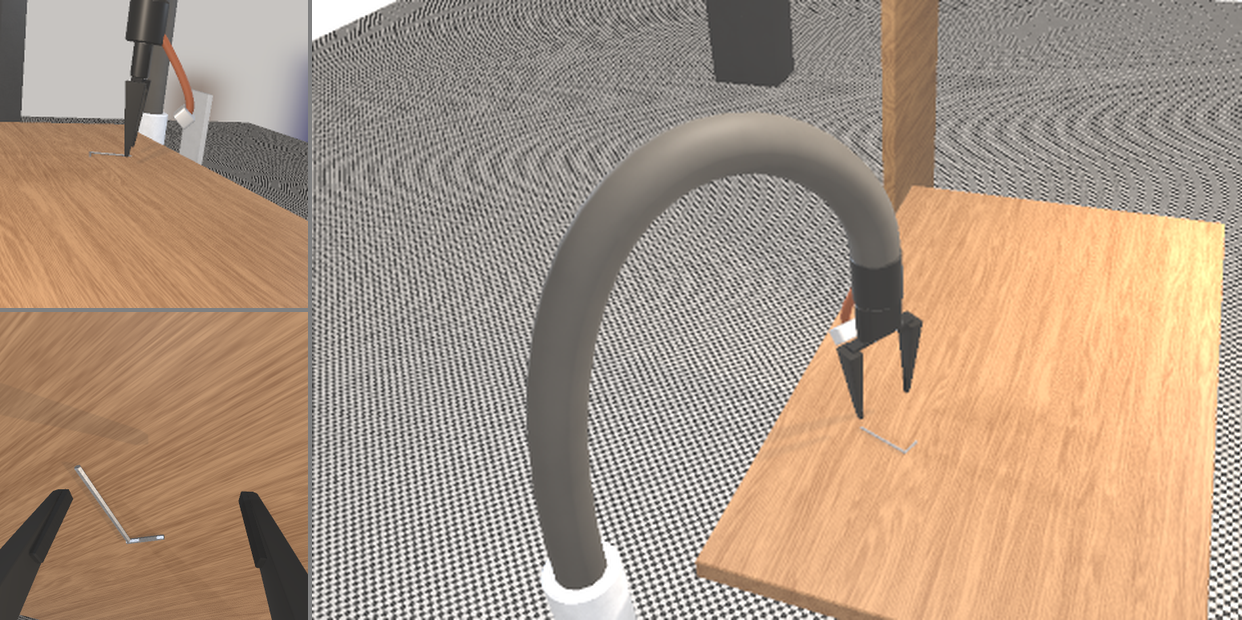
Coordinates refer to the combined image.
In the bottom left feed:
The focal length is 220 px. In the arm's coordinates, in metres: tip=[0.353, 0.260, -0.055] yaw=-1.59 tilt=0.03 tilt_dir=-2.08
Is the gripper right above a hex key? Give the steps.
Hex key: at (108, 511)
Going straight down, the gripper lands at: (156, 464)
Offset right in the image: about -0.031 m
Offset up in the image: about -0.035 m
Image right, in the arm's axes = (cos(yaw), sin(yaw)) = (cos(-1.59), sin(-1.59)) = (-0.019, -1.000)
Image up, in the arm's axes = (-sin(yaw), cos(yaw)) = (1.000, -0.019)
Move = offset right * image right + offset up * image up = -0.031 * (-0.019, -1.000) + (-0.035) * (1.000, -0.019) = (-0.034, 0.032) m
Target = tip + move = (0.353, 0.260) + (-0.034, 0.032) = (0.319, 0.292) m
Distance to move = sqrt((-0.034)^2 + 0.032^2) = 0.047 m
Lined up (within 0.02 m)? 0.047 >= 0.02, so no
